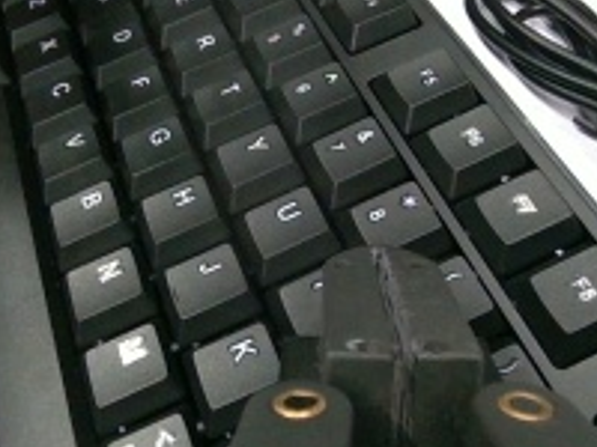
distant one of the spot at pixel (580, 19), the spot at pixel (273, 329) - the spot at pixel (580, 19)
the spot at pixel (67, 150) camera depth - 0.153 metres
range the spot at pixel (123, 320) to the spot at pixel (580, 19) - 0.128 metres
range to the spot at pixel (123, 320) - 0.126 metres
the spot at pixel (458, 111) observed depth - 0.140 metres
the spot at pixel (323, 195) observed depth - 0.136 metres
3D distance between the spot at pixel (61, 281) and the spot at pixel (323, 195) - 0.058 metres
